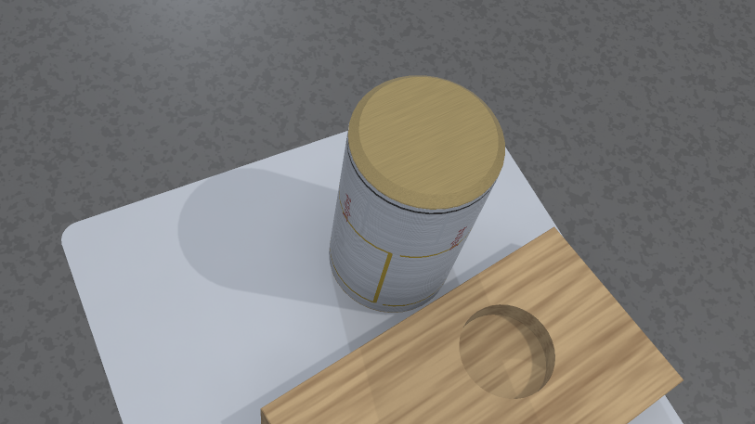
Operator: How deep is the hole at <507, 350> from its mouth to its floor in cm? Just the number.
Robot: 1.4
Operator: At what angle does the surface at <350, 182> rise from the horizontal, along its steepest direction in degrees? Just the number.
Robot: 90
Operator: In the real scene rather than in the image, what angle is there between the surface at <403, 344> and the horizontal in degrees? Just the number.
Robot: 0
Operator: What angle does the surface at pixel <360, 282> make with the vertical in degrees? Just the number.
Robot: 0
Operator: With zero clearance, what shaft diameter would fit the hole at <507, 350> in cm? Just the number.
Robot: 4.8
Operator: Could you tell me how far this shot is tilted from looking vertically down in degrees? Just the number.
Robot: 30
